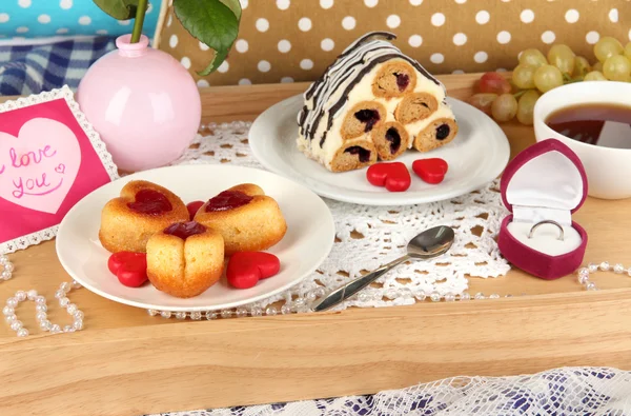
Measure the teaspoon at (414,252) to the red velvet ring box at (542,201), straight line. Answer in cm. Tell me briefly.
Around 10.1 cm.
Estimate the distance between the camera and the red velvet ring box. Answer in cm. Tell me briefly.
Around 80.7 cm.
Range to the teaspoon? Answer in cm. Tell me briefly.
78.9 cm or so.
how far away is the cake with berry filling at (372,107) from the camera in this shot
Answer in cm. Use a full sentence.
The cake with berry filling at (372,107) sits about 88.4 cm away.
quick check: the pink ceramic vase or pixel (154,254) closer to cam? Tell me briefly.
Looks like pixel (154,254).
